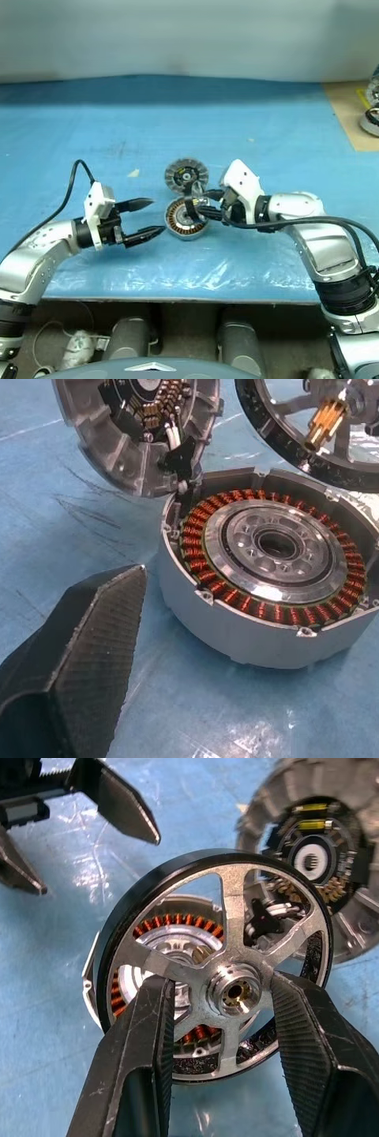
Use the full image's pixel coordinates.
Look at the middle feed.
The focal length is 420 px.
Operator: What's the camera's distance to the motor housing near (x=252, y=635)?
Robot: 12.8 centimetres
Operator: I'm curious how wide the motor housing near (x=252, y=635) is.
Robot: 8.5 centimetres
